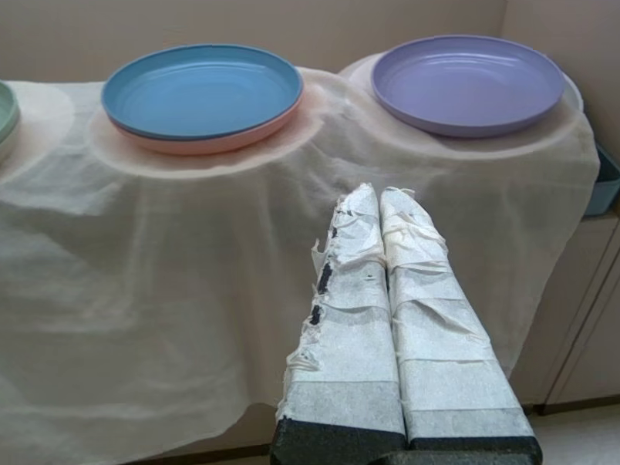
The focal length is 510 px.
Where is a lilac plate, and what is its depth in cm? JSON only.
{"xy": [467, 87], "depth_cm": 54.0}
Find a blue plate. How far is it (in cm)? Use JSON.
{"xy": [197, 92], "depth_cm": 52.7}
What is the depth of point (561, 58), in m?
0.58
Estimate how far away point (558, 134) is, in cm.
46.6
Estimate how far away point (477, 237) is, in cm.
47.3
